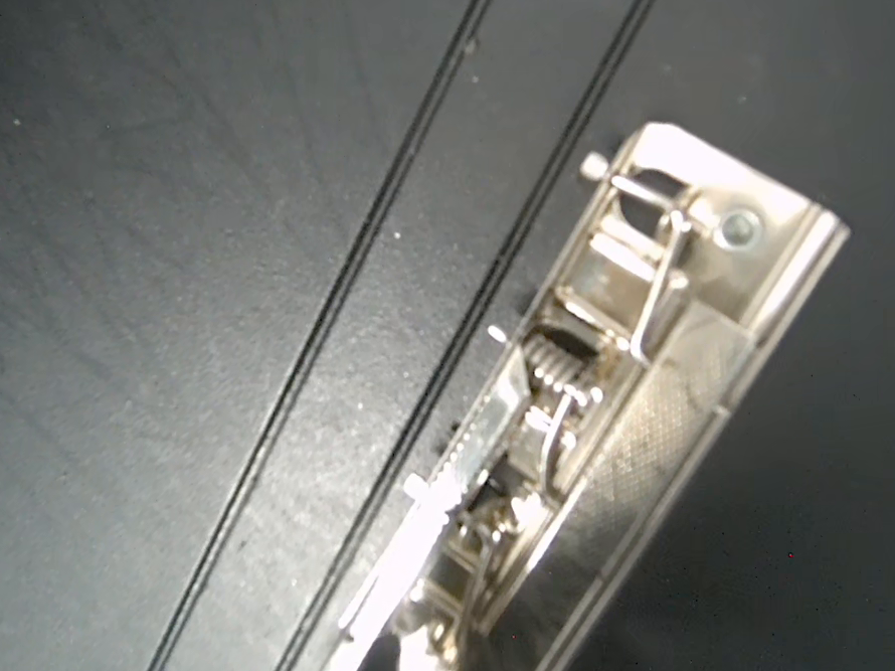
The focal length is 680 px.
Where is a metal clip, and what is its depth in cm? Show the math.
Position in the image: (696, 256)
Edge pixels: (459, 427), (644, 546)
Size in pixels = √((644 - 459)² + (546 - 427)²) = 220 px
Physical size ≈ 3.1 cm
Depth = focal length × physical size / size in pixels = 680 × 3.1 / 220 = 9.6 cm
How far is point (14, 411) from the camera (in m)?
0.125
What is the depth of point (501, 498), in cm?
9.6
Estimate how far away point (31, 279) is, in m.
0.122
